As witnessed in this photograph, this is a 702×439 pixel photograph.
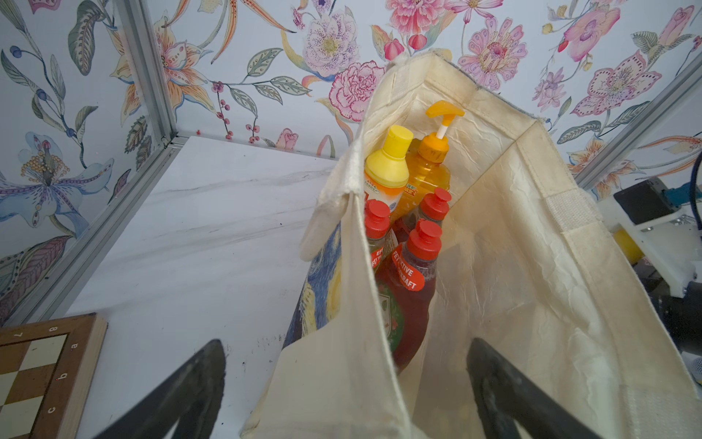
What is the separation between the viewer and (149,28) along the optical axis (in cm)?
45.5

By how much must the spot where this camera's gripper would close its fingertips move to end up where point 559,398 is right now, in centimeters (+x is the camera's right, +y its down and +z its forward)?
(16.0, 8.1, 9.1)

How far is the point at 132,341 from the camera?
0.286 metres

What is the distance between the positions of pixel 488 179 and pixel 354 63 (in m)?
0.389

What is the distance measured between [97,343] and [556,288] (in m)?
0.461

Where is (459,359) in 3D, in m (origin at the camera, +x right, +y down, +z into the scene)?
(0.124, 0.151, 0.273)

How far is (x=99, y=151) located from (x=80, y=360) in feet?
1.111

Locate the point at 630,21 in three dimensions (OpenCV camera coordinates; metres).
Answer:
(0.610, -0.387, 0.528)

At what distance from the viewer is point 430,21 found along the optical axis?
500 mm

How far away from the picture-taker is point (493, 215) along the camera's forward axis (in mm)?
297

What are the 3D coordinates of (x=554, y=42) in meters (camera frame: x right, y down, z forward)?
(0.460, -0.358, 0.547)

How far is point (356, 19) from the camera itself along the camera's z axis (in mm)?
486

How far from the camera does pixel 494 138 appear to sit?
0.949ft

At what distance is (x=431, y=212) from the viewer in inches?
10.49

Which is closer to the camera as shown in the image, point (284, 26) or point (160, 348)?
point (160, 348)

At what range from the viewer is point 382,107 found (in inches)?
8.94

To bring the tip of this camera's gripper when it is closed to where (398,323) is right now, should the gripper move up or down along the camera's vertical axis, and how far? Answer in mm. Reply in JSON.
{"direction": "down", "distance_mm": 47}

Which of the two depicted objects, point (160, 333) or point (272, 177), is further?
point (272, 177)

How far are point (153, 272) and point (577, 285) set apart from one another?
0.486 metres

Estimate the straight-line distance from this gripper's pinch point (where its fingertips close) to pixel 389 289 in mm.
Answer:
150

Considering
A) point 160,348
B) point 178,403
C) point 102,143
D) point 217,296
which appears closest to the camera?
point 178,403

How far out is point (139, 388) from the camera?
261 mm

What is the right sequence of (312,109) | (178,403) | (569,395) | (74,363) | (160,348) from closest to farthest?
(178,403)
(569,395)
(74,363)
(160,348)
(312,109)

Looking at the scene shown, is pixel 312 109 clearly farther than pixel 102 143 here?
Yes

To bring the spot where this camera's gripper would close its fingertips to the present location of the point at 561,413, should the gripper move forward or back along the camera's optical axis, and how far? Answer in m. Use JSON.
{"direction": "back", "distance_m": 0.034}

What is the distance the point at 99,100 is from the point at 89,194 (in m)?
0.147

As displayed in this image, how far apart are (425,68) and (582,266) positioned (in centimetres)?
23.7
